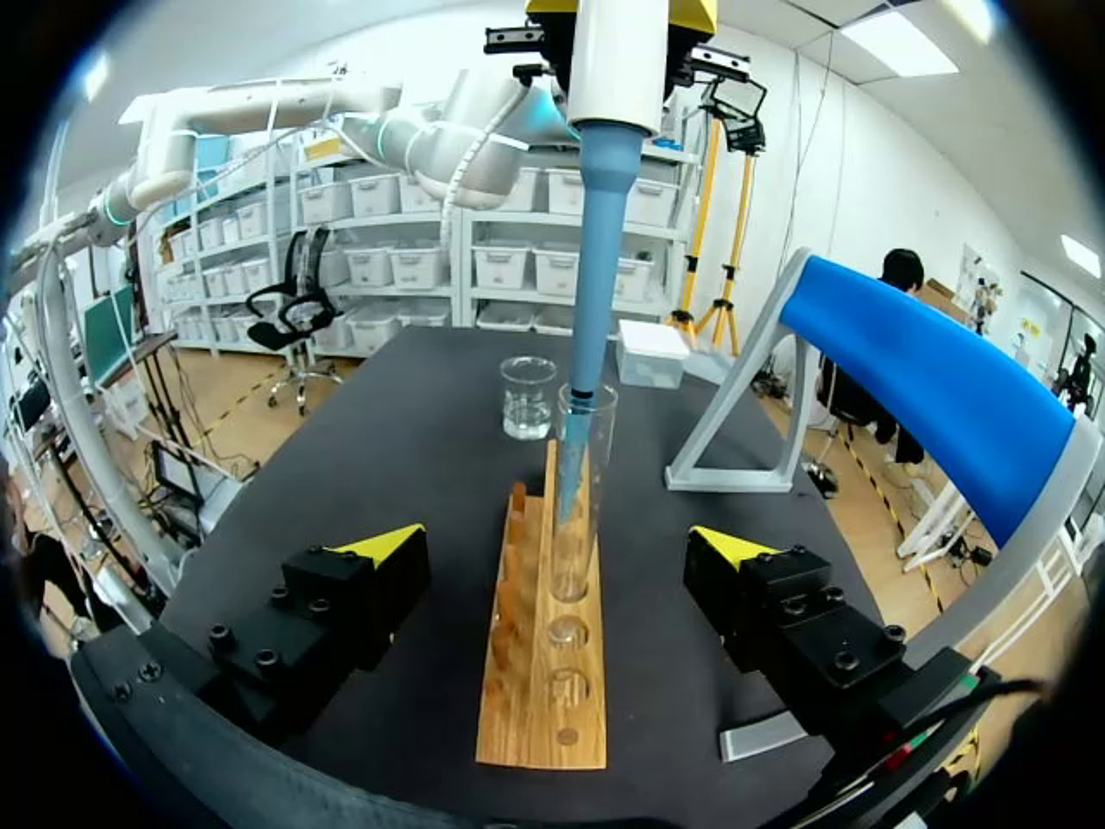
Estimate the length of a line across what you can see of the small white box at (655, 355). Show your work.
Real span ≈ 11.0 cm
Edge pixels: (617, 351), (686, 359)
Span in pixels = √((686 - 617)² + (359 - 351)²) = 69 px
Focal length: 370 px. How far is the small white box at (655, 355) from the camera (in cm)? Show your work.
Depth = focal length × real span / span in pixels = 370 × 11.0 / 69 = 59.0 cm
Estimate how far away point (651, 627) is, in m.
0.238
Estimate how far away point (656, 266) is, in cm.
214.3
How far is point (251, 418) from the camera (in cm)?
155.0
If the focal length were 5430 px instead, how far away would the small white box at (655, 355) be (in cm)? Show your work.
Depth = focal length × real span / span in pixels = 5430 × 11.0 / 69 = 865.7 cm
